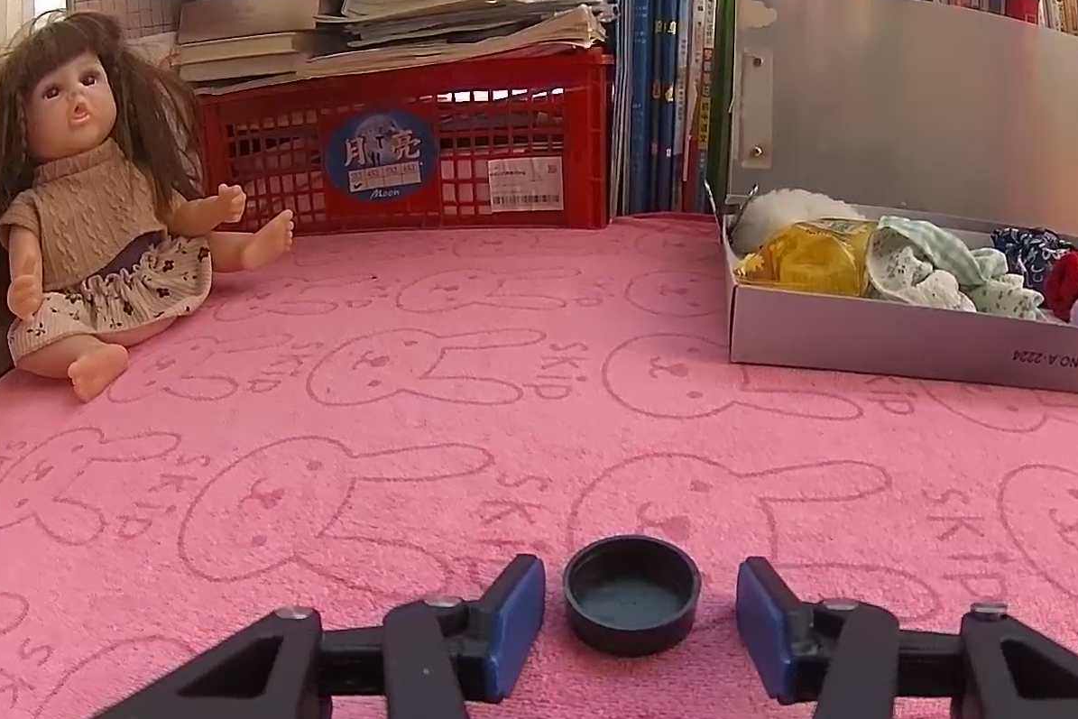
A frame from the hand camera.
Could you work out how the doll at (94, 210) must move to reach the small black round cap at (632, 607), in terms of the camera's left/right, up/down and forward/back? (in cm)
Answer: 33.0 centimetres to the right, 17.1 centimetres down, 13.5 centimetres back
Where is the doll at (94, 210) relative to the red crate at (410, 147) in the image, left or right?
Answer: left
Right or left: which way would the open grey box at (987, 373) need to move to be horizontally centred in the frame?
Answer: left
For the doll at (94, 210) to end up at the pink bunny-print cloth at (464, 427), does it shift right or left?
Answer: right
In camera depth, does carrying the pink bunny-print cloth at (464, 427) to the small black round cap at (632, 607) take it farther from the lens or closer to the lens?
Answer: closer
